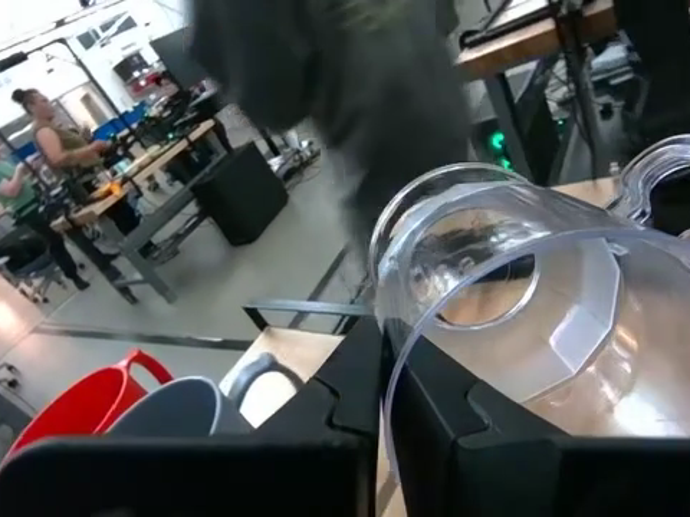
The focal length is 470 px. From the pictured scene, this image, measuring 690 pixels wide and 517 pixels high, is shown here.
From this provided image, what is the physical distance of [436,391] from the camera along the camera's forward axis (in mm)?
70

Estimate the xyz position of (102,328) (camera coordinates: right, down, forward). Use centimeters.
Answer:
(-179.2, 51.7, 343.1)

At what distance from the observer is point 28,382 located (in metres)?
3.295

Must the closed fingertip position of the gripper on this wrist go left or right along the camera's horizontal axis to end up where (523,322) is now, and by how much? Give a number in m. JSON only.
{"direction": "right", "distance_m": 0.049}

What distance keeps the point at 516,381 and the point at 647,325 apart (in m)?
0.040

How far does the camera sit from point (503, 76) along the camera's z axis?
1508 millimetres

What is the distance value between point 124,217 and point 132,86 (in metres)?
1.613

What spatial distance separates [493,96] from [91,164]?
2767mm

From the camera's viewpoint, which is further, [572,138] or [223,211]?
[223,211]

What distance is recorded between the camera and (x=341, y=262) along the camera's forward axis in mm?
2489

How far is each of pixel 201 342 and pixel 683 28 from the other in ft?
8.194

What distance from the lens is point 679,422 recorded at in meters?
0.120

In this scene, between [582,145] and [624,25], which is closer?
[624,25]

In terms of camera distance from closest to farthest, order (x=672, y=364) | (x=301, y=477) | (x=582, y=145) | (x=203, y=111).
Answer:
(x=301, y=477), (x=672, y=364), (x=582, y=145), (x=203, y=111)

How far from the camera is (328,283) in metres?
2.374

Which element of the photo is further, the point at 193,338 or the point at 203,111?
the point at 203,111

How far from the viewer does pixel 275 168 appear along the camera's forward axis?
3.932 m

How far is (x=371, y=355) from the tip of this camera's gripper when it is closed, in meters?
0.026

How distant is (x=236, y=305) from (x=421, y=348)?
2689mm

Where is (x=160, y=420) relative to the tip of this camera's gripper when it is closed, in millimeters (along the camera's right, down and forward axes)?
(-111, 68, 142)

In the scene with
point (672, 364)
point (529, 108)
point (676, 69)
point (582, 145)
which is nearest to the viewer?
point (672, 364)

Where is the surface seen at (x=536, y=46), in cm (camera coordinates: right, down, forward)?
(55.8, -61.6, 134.7)

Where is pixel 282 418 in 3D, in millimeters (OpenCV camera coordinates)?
(-8, 22, 62)

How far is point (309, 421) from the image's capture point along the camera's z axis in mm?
60

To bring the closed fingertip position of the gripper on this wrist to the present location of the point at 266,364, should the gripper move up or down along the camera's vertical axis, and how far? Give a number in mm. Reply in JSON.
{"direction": "down", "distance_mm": 37}

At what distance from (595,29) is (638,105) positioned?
3.617 ft

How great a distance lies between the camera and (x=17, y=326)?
4.023m
